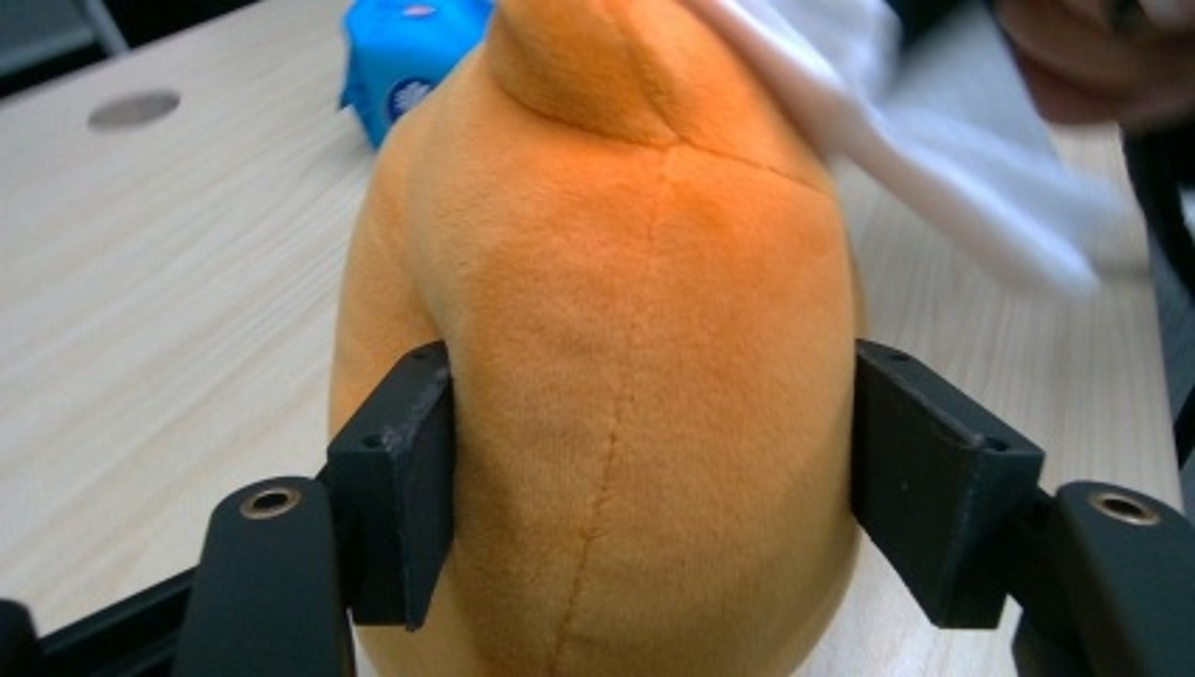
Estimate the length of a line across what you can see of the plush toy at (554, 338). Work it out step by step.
Physical size: about 8.4 cm
Edge pixels: (339, 338), (855, 338)
Size in the image = 855 - 339 = 516 px
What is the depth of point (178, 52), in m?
0.421
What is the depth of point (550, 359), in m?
0.074
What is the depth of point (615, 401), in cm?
7.3
